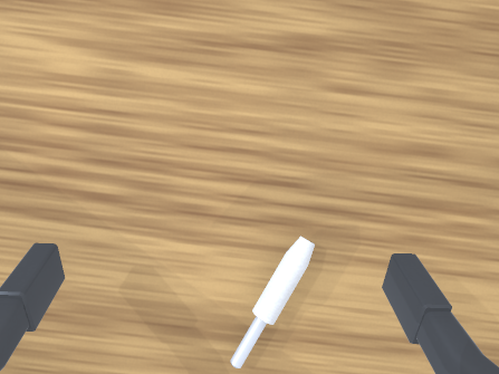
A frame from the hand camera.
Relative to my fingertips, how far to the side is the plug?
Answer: Right: 1.6 centimeters.
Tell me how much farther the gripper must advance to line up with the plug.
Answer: 0.7 centimeters.
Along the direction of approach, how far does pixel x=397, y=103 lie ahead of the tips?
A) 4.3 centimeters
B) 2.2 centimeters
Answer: A)
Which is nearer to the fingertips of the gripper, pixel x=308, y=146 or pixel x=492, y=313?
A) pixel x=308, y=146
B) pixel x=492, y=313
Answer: A)
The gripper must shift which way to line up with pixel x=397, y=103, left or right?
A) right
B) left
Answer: A)
